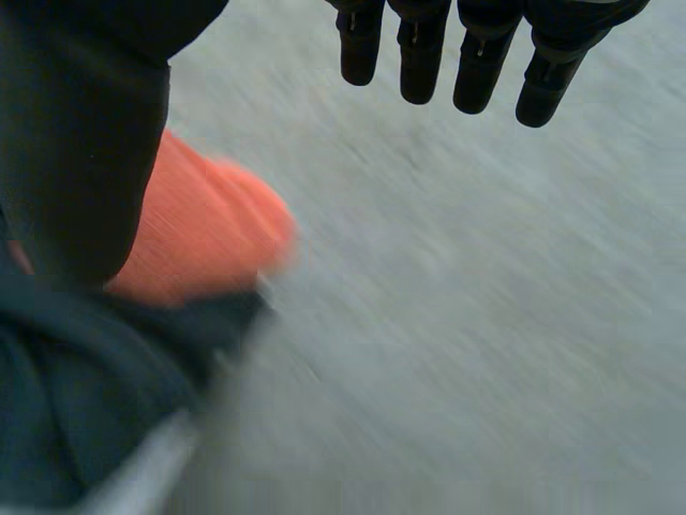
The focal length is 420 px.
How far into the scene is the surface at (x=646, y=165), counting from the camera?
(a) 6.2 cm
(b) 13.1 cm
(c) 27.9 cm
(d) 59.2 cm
d
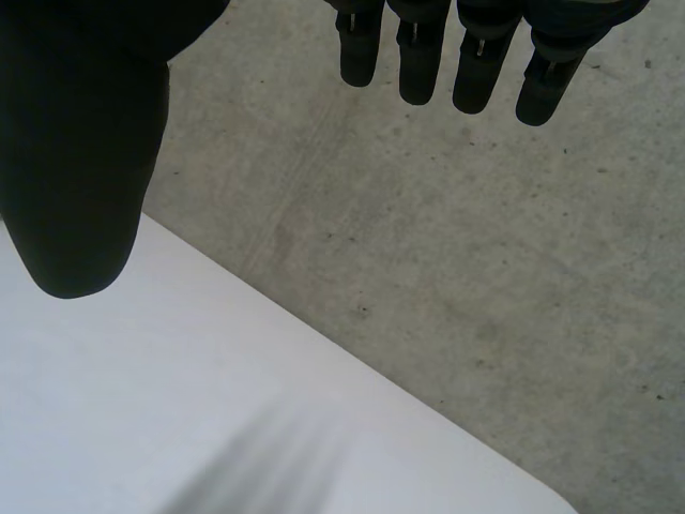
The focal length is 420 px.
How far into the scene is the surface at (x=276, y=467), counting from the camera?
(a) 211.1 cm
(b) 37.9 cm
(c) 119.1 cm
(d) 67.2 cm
b
